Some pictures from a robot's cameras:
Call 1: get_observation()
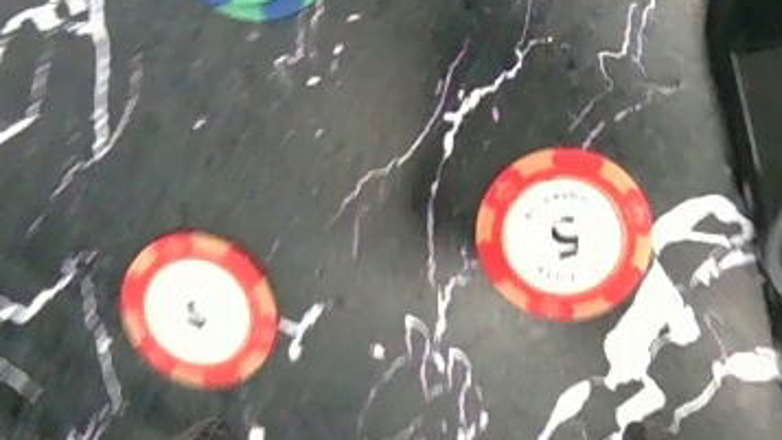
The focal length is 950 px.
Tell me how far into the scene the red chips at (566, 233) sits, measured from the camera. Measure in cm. approx. 21.4 centimeters
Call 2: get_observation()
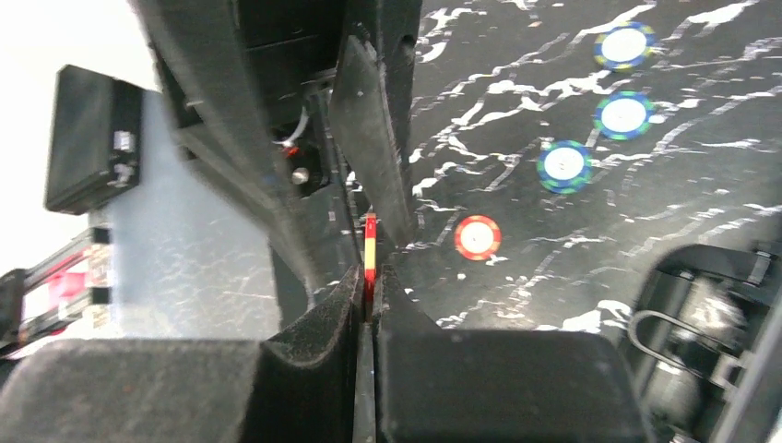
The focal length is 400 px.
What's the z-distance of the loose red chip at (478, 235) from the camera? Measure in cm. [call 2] approx. 35.6 centimeters
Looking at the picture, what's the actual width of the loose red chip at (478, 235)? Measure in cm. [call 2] approx. 4.2 centimeters
